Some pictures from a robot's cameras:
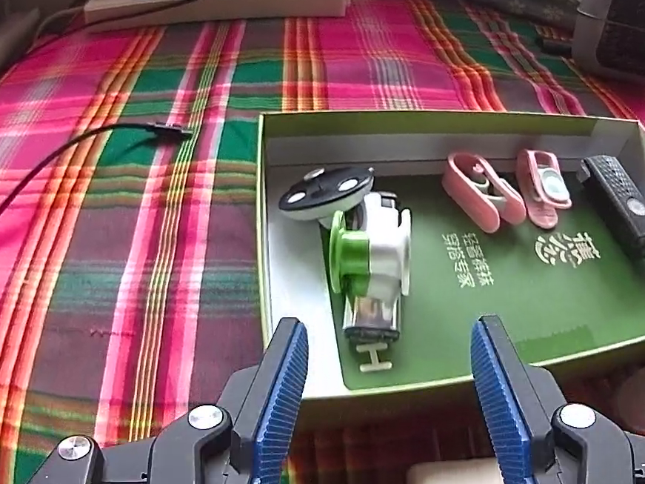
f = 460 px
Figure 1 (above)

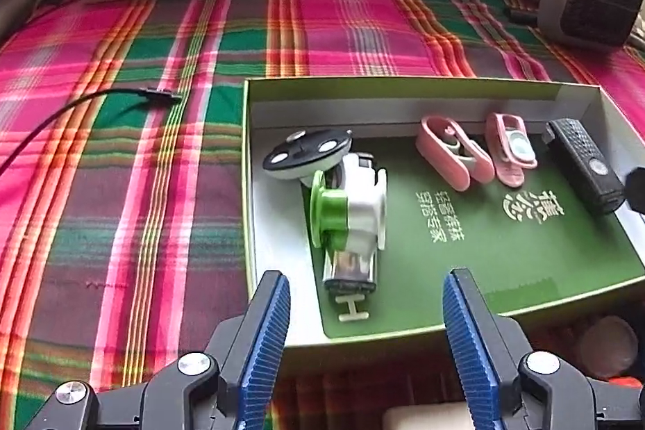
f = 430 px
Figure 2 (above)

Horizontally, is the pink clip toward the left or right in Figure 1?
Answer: Right.
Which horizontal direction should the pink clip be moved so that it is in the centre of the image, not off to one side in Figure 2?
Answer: Left.
